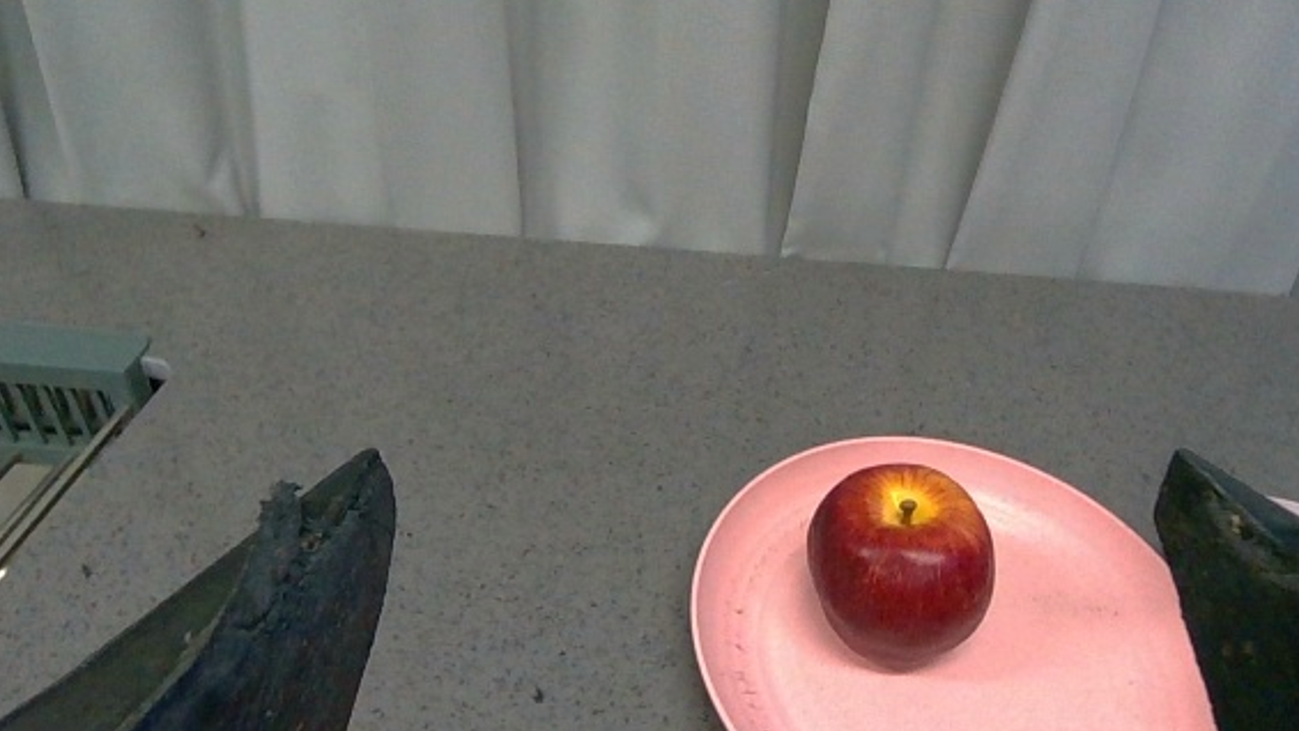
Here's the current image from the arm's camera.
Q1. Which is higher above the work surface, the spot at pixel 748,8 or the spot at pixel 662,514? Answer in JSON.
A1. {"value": "spot at pixel 748,8"}

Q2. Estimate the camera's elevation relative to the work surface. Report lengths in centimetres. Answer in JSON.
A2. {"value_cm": 35.3}

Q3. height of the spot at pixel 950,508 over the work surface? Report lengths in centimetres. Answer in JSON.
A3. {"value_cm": 8.1}

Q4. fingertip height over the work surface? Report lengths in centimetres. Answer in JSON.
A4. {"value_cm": 28.2}

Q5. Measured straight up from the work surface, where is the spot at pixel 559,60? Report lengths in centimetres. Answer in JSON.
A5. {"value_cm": 14.3}

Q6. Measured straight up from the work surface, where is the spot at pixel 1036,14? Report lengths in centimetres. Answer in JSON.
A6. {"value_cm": 20.3}

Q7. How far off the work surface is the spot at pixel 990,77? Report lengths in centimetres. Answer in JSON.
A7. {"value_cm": 15.2}

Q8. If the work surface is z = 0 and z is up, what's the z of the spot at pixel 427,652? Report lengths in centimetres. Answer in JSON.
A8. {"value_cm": 0.0}

